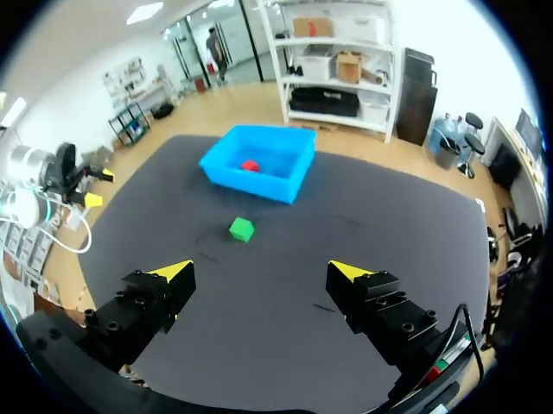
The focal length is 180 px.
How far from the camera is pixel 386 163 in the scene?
1.291m

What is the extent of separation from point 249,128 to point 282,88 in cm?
147.9

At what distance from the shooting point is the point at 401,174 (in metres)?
0.353

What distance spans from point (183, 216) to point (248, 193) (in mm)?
163

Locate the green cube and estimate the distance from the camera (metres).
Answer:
[240, 228], 0.319 metres

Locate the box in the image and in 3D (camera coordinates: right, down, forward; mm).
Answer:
[251, 183], at (-30, -36, 368)

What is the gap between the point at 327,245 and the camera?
0.978 feet

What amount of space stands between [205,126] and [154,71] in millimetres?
2799

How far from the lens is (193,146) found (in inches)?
23.17

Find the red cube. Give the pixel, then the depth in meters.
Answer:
(251, 165), 0.409 meters

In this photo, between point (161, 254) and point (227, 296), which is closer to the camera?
point (227, 296)

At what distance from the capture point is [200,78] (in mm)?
3300

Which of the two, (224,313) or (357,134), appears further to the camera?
(357,134)

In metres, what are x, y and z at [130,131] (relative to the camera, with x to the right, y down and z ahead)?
(-2.802, -1.429, 2.773)

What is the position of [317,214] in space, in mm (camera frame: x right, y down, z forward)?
(96, 25, 340)

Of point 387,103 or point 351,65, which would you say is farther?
point 387,103

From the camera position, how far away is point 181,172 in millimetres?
504

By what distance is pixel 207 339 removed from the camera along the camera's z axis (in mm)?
227

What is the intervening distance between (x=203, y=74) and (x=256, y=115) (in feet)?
8.293

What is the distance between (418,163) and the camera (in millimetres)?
1218
